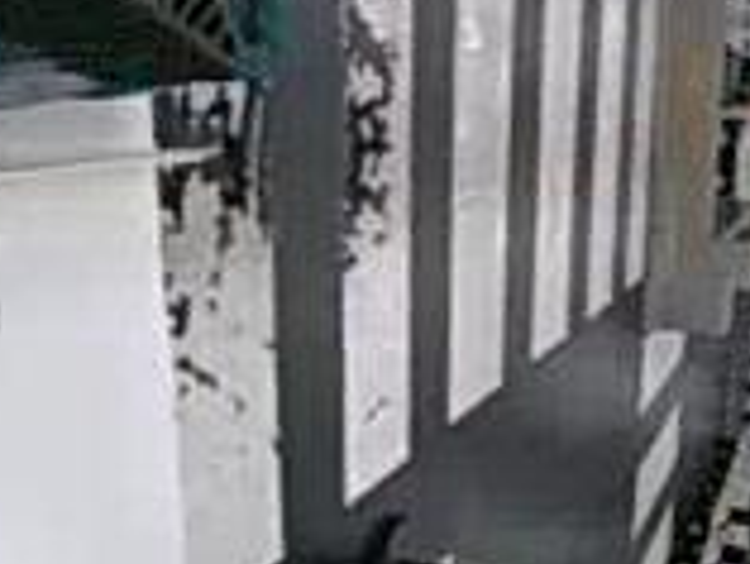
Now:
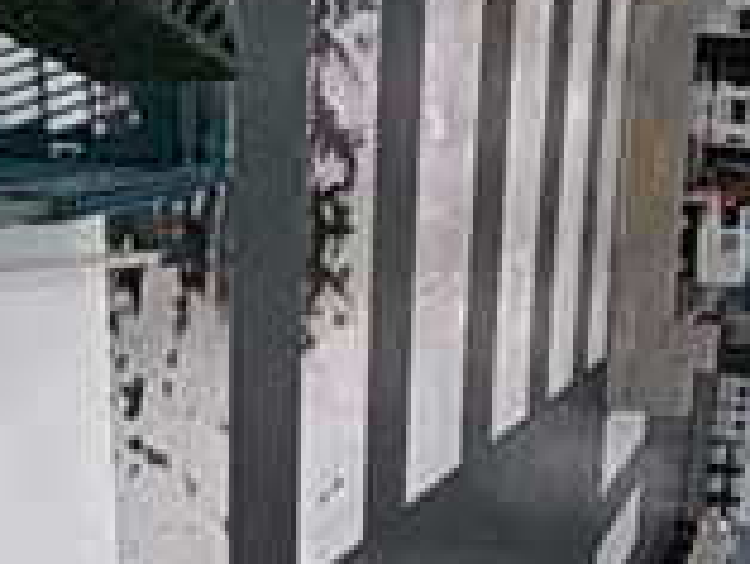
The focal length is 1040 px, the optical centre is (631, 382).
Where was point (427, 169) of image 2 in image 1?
[463, 83]
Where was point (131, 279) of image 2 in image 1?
[172, 197]
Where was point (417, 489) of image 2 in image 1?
[461, 409]
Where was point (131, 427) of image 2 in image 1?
[179, 346]
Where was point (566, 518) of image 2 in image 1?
[606, 438]
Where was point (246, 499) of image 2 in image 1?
[293, 419]
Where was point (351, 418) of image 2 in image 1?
[394, 337]
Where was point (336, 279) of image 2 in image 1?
[375, 198]
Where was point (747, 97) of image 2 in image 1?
out of view
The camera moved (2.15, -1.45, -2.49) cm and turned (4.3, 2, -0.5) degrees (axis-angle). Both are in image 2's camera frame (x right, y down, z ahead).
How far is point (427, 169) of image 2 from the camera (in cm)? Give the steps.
In image 1: (463, 83)
Lens distortion: small
Corrected for the turn = (463, 83) rotated by (-4.3, -2, 0.5) degrees = (431, 163)
Shift in y = 163 − 169 = -6 px, too small to triangulate
Estimated depth ≈ 327.6 cm
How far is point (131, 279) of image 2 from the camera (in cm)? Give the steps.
In image 1: (172, 197)
Lens distortion: small
Corrected for the turn = (172, 197) rotated by (-4.3, -2, 0.5) degrees = (134, 270)
Shift in y = 270 − 279 = -9 px, too small to triangulate
Estimated depth ≈ 187.8 cm
